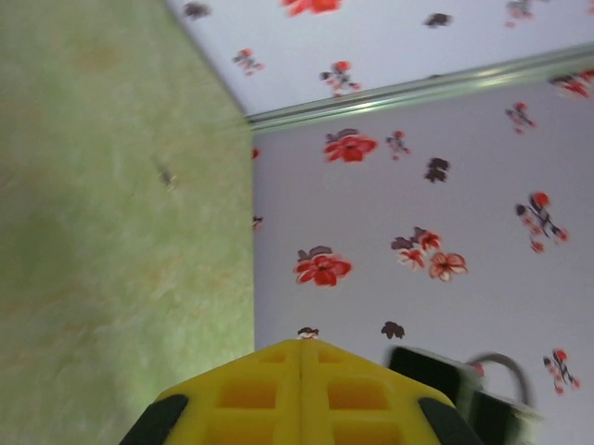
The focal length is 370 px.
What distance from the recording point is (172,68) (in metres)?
0.530

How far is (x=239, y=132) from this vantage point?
76.4cm

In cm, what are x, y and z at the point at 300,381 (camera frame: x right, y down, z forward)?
(0.1, 2.9, 6.6)

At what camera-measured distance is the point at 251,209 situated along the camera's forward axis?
774 millimetres

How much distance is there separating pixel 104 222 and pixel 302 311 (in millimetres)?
463

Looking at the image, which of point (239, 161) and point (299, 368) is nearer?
point (299, 368)

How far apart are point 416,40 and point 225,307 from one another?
23.30 inches

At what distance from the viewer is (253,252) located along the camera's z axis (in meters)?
0.800

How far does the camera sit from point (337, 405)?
0.068 m

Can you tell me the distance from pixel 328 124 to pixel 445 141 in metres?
0.258

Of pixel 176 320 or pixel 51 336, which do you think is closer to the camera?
pixel 51 336

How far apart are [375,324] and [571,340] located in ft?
1.076

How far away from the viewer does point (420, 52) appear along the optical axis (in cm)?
70.4

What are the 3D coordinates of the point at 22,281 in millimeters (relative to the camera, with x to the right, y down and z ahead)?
(-210, 45, 276)

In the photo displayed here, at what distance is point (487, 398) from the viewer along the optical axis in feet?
0.527

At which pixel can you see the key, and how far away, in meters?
(167, 177), 0.483 meters

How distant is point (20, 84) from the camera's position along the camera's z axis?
295 millimetres

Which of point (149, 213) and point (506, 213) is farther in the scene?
point (506, 213)
